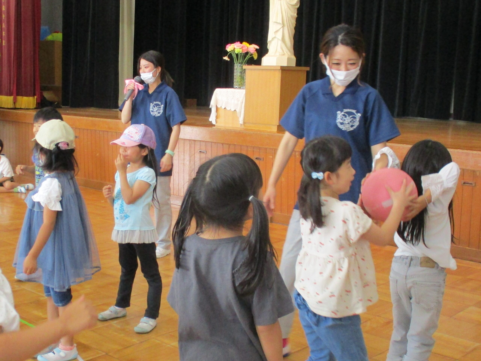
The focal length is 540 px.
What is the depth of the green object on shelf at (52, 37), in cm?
897.7
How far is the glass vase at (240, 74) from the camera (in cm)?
603.1
